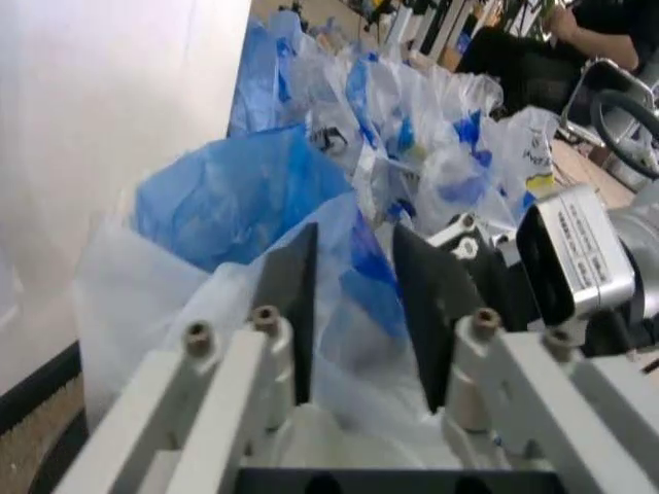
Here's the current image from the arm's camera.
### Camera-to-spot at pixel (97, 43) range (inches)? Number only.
12.7

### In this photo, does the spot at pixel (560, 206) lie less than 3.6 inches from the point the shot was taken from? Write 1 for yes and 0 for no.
0

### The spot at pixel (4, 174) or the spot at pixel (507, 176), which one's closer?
spot at pixel (4, 174)

